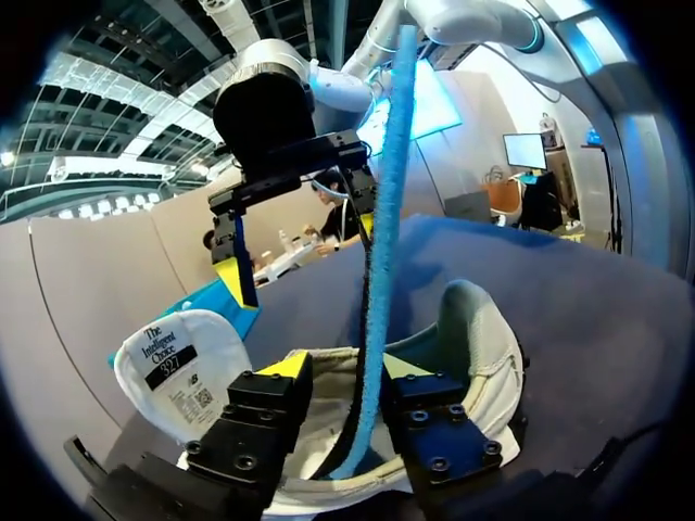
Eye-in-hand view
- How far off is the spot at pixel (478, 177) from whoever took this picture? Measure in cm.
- 191.7 cm
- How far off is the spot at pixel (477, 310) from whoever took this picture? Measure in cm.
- 8.8 cm
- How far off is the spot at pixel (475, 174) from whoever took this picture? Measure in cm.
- 190.5 cm
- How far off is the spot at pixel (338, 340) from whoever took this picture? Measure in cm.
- 32.8 cm
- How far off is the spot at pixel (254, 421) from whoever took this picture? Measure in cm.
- 6.2 cm
